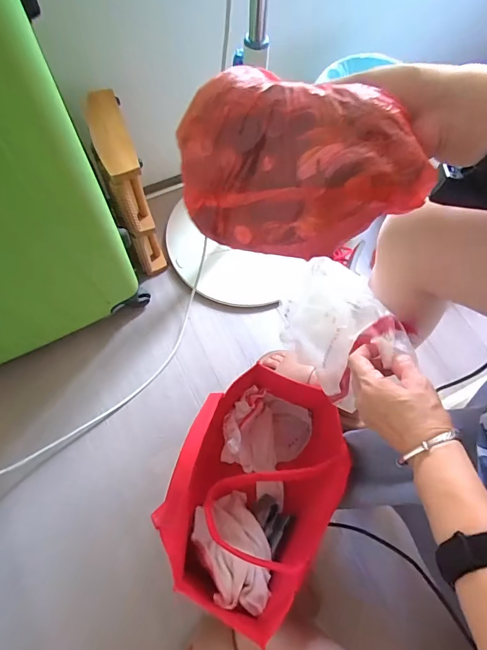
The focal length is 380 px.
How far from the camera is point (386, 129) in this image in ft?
0.781

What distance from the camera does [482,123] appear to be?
0.854ft

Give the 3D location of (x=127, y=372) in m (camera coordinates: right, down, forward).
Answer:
(-0.240, 0.099, 0.781)

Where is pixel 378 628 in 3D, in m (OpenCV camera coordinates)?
(0.222, 0.499, 0.621)

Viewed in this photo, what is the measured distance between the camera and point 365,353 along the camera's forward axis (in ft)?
1.340

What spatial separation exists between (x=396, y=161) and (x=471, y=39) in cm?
125.2

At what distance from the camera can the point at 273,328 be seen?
2.768 feet

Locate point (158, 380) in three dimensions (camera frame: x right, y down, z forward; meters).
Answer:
(-0.174, 0.113, 0.773)

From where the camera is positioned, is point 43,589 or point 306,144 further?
point 43,589

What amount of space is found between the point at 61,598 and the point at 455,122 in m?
0.887

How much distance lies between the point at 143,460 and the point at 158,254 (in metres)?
0.455

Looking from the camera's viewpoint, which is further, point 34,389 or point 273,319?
point 273,319

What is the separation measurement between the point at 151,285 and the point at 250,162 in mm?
662

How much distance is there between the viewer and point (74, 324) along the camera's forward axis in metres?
0.717

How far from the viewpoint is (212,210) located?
27.9cm

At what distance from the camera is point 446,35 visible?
1.079m

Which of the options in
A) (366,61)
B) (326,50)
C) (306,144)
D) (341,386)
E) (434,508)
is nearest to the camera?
(306,144)

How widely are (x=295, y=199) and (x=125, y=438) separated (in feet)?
2.076

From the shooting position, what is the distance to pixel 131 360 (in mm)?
783

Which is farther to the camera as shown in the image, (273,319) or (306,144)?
(273,319)

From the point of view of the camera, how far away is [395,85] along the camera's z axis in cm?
25.4

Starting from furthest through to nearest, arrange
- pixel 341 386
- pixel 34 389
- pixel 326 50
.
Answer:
pixel 326 50 → pixel 34 389 → pixel 341 386

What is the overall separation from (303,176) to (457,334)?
2.337 ft
